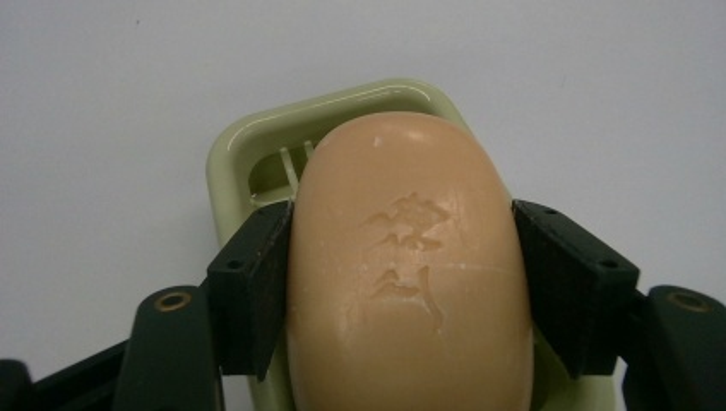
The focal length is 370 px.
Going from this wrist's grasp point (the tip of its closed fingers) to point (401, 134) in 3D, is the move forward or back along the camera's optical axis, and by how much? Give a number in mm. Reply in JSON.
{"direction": "back", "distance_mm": 23}

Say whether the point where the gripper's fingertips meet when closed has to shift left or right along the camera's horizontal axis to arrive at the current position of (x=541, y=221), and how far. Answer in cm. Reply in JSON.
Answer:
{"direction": "right", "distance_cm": 3.1}

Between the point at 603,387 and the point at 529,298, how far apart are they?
0.022 meters

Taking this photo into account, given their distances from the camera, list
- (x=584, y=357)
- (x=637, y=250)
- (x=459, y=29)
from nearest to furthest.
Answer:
(x=584, y=357)
(x=637, y=250)
(x=459, y=29)

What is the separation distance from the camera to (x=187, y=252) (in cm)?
13.8

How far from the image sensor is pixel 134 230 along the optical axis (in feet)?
0.464

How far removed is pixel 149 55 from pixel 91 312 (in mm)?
124

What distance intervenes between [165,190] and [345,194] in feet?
0.329

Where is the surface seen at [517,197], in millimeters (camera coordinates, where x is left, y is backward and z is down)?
(-62, -149, -3)

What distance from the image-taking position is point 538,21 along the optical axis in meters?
0.195

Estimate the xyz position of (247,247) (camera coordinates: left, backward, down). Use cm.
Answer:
(2.3, -7.5, 0.8)

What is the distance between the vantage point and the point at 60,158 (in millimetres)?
155

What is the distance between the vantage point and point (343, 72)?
178mm

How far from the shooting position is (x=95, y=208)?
0.476 feet

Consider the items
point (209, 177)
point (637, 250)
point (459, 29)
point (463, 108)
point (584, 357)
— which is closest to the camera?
point (584, 357)

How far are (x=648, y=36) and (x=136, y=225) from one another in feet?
0.845

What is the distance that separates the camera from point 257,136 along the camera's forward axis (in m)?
0.125

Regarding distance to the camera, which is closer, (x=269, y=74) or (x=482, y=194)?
(x=482, y=194)

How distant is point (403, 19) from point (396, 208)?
0.497 feet

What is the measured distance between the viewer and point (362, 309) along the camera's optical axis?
0.235 ft

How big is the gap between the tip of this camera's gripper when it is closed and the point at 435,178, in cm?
3.3

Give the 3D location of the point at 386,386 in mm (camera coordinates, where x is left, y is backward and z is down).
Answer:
(-4, -68, 33)

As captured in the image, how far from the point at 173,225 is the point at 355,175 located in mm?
92

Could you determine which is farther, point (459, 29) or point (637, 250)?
point (459, 29)

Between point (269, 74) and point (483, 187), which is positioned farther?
point (269, 74)

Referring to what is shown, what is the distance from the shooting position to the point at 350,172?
0.283 ft

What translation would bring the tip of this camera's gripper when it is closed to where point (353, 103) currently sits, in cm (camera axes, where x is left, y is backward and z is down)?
(1.3, -1.8, -4.3)
